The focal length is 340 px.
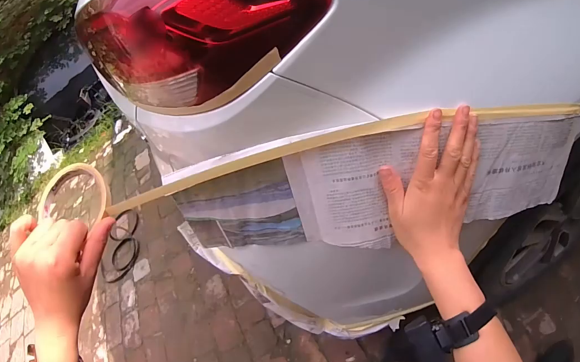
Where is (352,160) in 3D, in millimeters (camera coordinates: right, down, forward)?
(65, -23, 362)

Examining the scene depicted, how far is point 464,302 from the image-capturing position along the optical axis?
12.46 inches

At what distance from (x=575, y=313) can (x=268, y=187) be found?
4.089 feet

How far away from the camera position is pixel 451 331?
31.8 centimetres

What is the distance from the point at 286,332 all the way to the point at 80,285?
1.031 metres

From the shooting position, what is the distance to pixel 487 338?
29.5cm

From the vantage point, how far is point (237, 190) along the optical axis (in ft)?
1.300

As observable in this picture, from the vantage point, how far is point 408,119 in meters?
0.334

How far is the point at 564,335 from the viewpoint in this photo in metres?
0.813

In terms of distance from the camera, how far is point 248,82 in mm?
308

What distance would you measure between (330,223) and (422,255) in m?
0.113

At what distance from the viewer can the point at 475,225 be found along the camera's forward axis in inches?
16.56

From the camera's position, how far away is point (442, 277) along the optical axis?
0.335 metres

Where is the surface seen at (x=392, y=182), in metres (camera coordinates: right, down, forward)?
(0.110, 0.001, 0.362)

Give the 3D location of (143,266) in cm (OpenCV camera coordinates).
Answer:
(-78.8, 42.6, 167.6)
